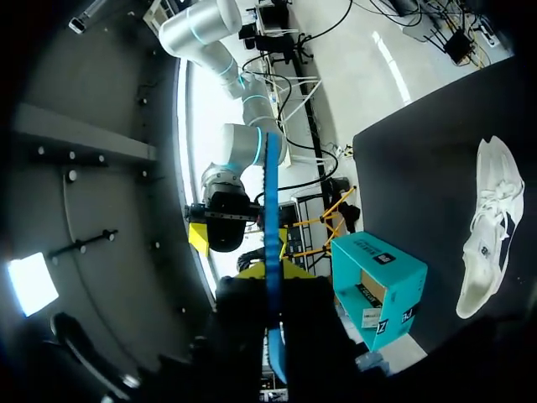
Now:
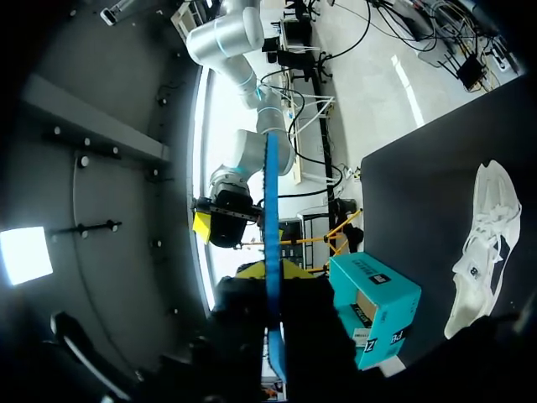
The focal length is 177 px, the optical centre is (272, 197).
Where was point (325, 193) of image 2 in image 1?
[316, 173]
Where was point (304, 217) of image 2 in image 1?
[298, 199]
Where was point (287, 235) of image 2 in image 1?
[283, 220]
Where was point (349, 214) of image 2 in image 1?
[343, 192]
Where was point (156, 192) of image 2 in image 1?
[147, 194]
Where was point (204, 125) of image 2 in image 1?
[187, 119]
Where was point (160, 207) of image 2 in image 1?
[154, 208]
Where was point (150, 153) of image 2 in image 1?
[137, 155]
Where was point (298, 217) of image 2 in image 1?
[292, 201]
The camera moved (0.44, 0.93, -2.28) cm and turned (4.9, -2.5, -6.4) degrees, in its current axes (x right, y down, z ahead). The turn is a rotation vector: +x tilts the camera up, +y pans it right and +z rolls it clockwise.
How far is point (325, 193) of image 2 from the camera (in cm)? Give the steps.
Same point in image 1: (316, 173)
Lens distortion: small
With the camera's turn undone = (316, 173) rotated by (-4.9, 2.5, 6.4) degrees = (326, 194)
Parallax in x = 326 - 325 = 1 px, too small to triangulate
Depth: about 322.1 cm
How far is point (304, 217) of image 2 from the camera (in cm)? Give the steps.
Same point in image 1: (298, 199)
Lens distortion: small
With the camera's turn undone = (298, 199) rotated by (-4.9, 2.5, 6.4) degrees = (305, 218)
Parallax in x = 305 - 304 = 1 px, too small to triangulate
Depth: about 291.6 cm
